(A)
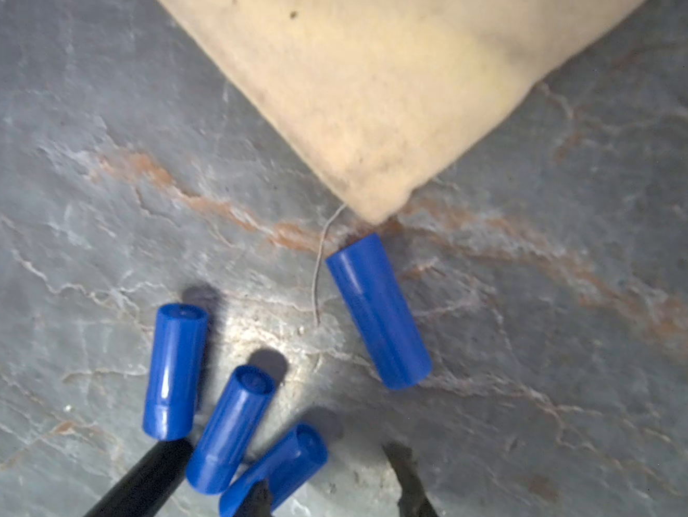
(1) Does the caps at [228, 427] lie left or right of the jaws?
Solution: Left, judging by the image.
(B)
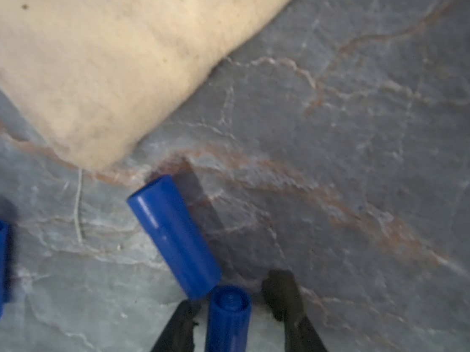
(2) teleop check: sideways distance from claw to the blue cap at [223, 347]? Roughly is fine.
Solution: Best guess: 4 millimeters left.
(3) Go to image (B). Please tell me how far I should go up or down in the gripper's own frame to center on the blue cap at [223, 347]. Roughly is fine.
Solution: Nudge it 2 millimeters down.
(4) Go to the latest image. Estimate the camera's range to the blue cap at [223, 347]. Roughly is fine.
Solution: 88 millimeters.
